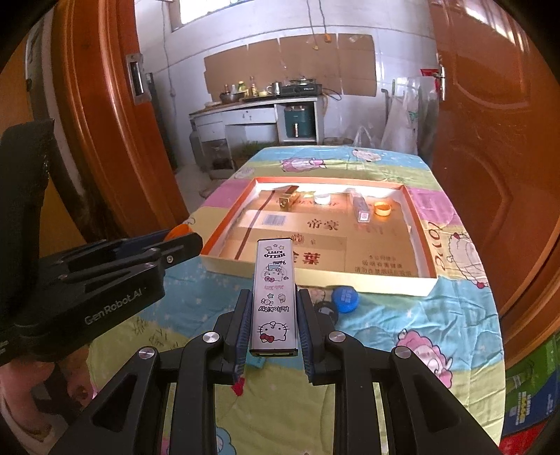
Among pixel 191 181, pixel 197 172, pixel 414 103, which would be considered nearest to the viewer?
pixel 414 103

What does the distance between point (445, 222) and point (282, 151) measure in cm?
51.8

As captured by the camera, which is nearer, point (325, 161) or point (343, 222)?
point (343, 222)

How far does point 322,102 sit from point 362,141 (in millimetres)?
738

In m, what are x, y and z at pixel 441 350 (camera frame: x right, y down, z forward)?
(0.175, 0.118, 0.156)

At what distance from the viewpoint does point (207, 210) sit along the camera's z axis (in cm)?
41.7

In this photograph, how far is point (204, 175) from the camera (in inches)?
91.17

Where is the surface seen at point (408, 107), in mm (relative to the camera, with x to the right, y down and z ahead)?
(855, -849, 1005)

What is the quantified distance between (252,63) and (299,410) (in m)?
2.473

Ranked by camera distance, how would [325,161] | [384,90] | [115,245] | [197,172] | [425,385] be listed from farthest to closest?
[197,172] > [384,90] > [325,161] > [115,245] > [425,385]

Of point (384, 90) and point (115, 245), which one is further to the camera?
point (384, 90)

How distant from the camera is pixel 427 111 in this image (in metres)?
1.096

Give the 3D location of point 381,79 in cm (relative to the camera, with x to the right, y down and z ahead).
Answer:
(97.5, -148.6, 141.7)

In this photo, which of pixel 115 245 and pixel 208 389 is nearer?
pixel 208 389

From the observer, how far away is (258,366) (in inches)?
7.06

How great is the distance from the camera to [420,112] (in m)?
1.104

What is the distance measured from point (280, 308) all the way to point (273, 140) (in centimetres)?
208.3

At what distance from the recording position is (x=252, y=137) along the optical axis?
199.8 cm

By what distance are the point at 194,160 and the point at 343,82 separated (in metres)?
2.061

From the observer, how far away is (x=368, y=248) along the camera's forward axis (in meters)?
0.282

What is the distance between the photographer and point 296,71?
161.2cm

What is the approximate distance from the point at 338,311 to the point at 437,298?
0.430 feet

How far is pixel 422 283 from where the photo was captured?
198mm
